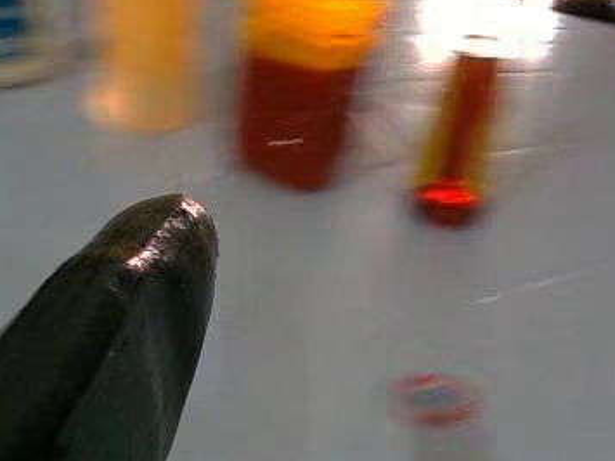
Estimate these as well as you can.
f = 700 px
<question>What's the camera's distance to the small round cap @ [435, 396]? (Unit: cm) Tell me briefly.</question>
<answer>Its depth is about 23.2 cm.</answer>
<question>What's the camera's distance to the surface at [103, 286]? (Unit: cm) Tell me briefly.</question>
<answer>Its depth is about 7.2 cm.</answer>
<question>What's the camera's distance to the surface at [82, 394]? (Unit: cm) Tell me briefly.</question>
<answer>Its depth is about 6.5 cm.</answer>
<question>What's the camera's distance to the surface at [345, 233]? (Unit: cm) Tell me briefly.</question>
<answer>Its depth is about 31.5 cm.</answer>
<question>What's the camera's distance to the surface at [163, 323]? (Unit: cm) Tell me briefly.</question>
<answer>Its depth is about 8.0 cm.</answer>
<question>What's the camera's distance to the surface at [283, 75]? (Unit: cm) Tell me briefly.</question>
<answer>Its depth is about 32.2 cm.</answer>
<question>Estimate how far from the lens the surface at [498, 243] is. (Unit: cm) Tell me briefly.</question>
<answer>Its depth is about 32.2 cm.</answer>
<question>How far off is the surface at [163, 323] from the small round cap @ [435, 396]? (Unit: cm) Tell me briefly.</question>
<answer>Roughly 16.9 cm in a straight line.</answer>
